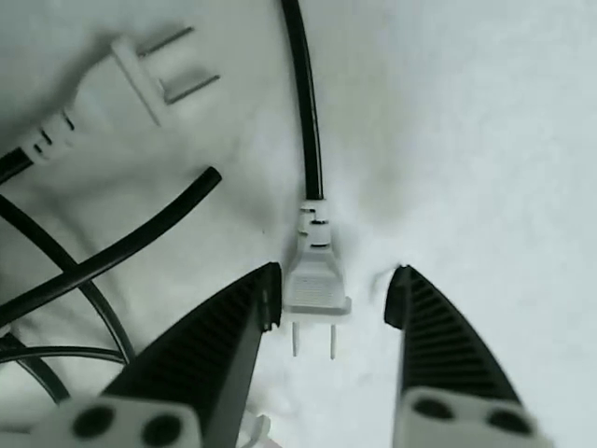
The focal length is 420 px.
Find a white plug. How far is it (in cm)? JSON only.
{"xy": [313, 287], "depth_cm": 13.2}
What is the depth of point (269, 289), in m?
0.121
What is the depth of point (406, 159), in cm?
12.8
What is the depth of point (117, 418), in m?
0.071
